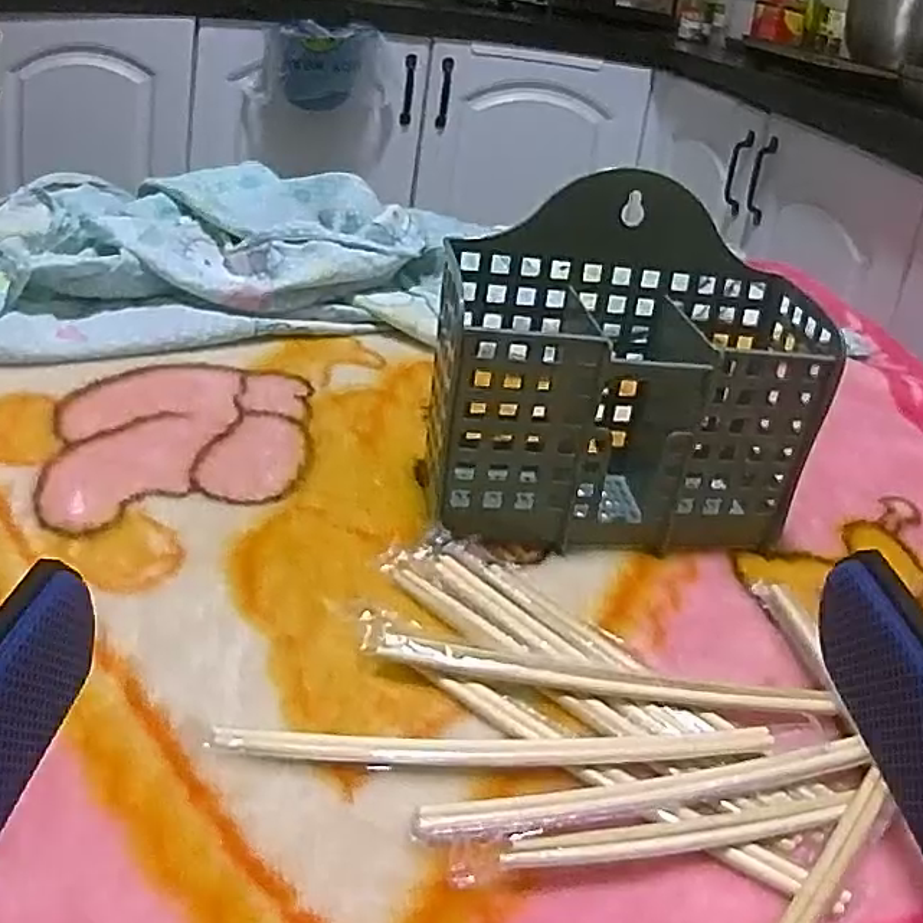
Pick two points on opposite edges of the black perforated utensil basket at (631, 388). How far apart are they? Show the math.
Real size ≈ 17.5 cm
Edges: (621, 546), (658, 174)
Apparent size = sqrt((658 - 621)^2 + (546 - 174)^2) = 374 px
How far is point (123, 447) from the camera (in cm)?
42.4
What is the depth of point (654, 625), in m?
0.353
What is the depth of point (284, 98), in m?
1.495
